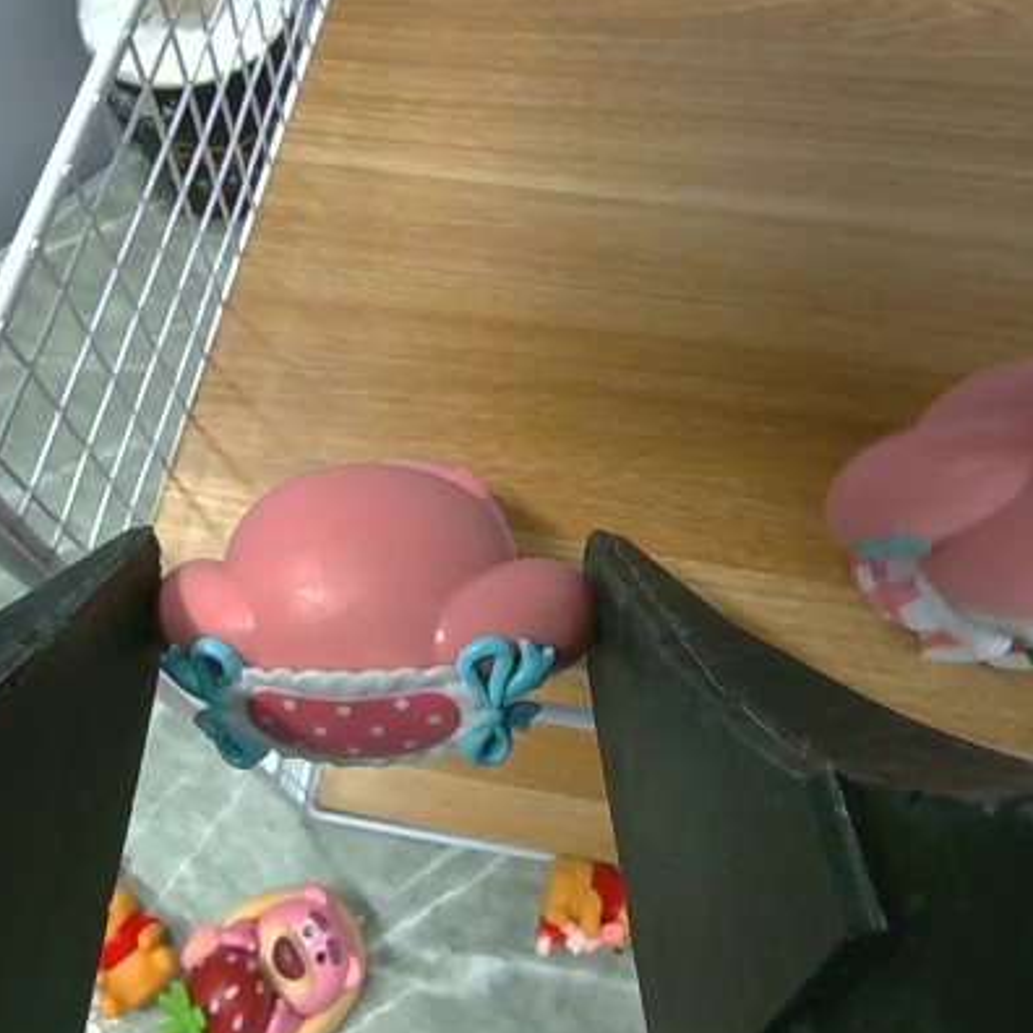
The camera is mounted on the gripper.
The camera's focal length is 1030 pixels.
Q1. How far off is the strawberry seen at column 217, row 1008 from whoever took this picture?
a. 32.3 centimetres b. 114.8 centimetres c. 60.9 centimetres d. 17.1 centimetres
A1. a

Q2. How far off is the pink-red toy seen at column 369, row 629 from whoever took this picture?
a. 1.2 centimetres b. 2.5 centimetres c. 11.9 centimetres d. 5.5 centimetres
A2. c

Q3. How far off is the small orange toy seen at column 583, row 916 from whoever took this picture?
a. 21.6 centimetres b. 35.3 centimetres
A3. b

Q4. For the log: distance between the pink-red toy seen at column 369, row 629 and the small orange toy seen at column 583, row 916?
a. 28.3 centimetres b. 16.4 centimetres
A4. a

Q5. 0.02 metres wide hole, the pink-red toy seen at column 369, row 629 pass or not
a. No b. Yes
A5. a

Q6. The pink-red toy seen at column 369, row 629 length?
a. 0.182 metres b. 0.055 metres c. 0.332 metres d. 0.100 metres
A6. b

